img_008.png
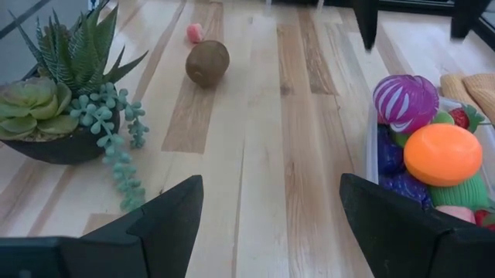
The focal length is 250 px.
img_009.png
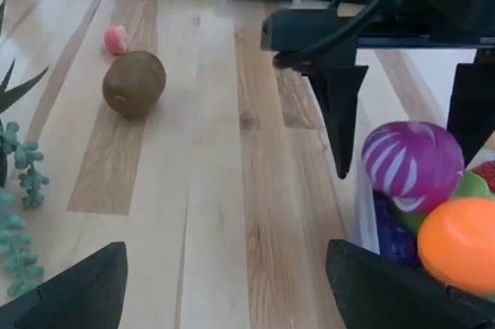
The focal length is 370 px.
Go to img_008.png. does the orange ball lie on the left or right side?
right
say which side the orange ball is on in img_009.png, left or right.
right
